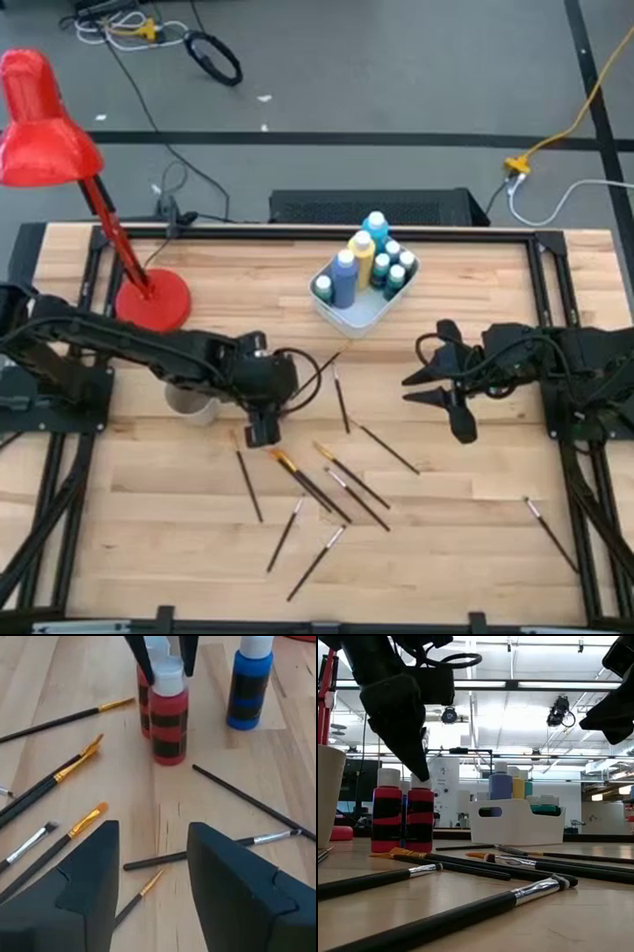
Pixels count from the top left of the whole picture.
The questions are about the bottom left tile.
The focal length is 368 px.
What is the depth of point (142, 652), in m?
0.27
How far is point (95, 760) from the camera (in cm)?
36.6
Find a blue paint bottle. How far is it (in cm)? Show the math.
Pixel: (252, 676)
Opposite edges: (232, 672), (268, 677)
Span in the image = √((268 - 232)² + (677 - 672)²) = 36 px
Actual span ≈ 3.2 cm
Distance from the camera = focal length · actual span / span in the image = 368 · 3.2 / 36 = 32.7 cm
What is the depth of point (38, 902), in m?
0.06
